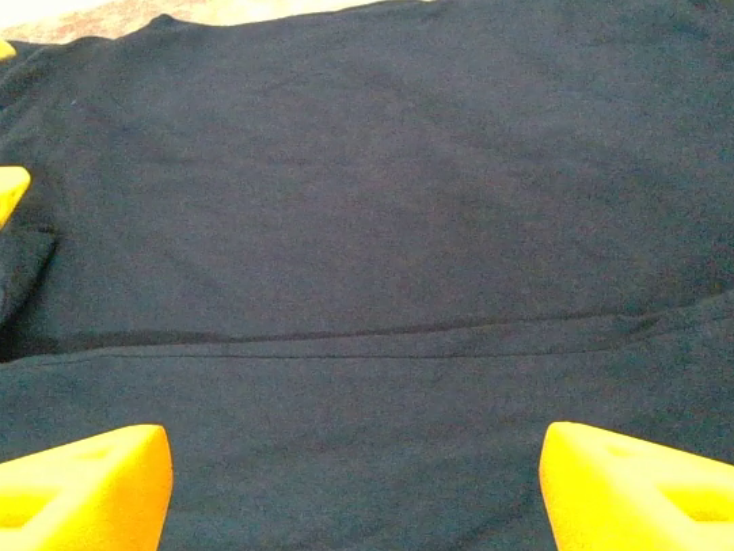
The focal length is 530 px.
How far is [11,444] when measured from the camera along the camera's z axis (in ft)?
0.968

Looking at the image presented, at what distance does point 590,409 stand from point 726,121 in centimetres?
15.0

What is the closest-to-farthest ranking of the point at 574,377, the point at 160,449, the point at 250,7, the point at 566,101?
the point at 160,449, the point at 574,377, the point at 566,101, the point at 250,7

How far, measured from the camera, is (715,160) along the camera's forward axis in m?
0.241

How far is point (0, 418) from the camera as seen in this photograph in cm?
30.4

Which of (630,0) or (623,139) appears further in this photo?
(630,0)

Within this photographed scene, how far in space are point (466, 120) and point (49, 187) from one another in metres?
0.297

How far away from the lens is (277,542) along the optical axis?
234 mm

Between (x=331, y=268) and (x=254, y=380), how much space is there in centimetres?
6.9

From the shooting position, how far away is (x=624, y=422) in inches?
8.38

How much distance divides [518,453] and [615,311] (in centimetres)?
7.3

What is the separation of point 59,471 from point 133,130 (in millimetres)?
347

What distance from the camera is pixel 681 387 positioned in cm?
21.2

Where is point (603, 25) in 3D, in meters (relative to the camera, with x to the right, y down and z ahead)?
(0.130, -0.138, 0.287)

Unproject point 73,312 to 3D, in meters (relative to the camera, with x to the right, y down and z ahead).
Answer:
(-0.179, 0.023, 0.319)

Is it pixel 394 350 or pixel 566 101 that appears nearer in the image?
pixel 394 350

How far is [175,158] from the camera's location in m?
0.346

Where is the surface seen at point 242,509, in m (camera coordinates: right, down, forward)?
(-0.057, 0.106, 0.243)

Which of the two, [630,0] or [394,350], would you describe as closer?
[394,350]

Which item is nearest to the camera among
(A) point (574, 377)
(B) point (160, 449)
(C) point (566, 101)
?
(B) point (160, 449)

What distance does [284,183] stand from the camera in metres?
0.310

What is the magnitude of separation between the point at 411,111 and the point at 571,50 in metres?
0.093

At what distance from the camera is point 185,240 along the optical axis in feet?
1.035
